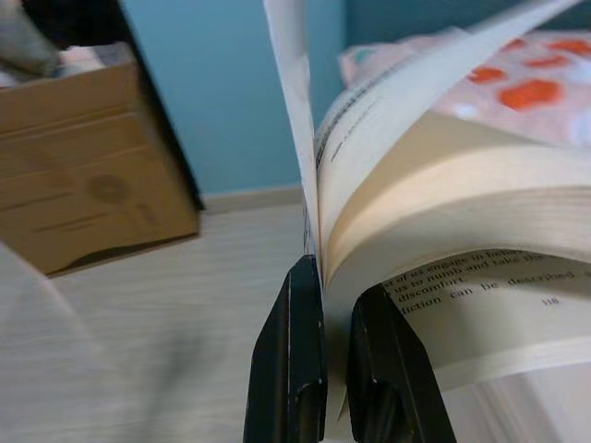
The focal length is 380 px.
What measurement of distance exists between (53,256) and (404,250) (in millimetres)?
1084

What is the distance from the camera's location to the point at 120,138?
2.564 feet

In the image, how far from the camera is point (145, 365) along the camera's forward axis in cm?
82.6

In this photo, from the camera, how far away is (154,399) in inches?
30.99

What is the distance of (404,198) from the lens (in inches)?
2.84

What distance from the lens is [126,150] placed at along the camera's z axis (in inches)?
31.52

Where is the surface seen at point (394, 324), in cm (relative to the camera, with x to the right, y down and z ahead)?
(1.9, 2.0, 7.2)

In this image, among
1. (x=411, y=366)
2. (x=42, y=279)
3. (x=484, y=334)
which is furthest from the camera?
(x=42, y=279)

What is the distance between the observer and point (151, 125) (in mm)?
828

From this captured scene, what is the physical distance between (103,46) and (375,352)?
3.882ft

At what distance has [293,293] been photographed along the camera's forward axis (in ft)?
0.24

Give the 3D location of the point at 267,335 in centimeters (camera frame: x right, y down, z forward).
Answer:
(-0.5, 2.2, 7.1)

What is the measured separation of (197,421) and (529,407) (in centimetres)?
64.9

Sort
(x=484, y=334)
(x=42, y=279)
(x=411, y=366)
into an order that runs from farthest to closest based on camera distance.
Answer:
(x=42, y=279) → (x=484, y=334) → (x=411, y=366)

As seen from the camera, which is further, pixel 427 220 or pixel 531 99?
pixel 531 99

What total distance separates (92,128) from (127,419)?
0.59 metres

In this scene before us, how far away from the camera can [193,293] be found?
0.93 meters

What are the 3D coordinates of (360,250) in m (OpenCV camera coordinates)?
(0.012, 0.006, 0.072)

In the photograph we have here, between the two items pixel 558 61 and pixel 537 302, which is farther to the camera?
pixel 558 61

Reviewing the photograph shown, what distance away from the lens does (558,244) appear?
0.07 m

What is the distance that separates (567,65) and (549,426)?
39.2cm

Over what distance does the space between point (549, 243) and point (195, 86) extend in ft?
2.79
